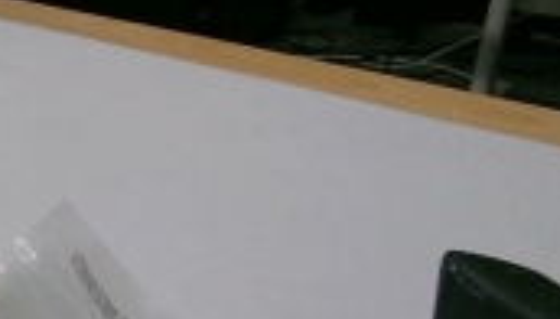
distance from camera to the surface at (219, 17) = 68.7 in.
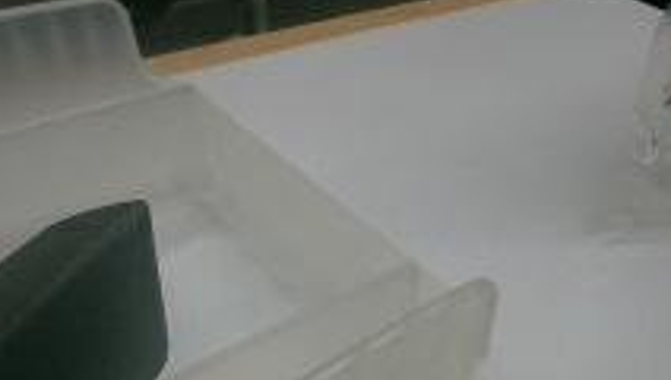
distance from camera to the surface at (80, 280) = 3.2 in.
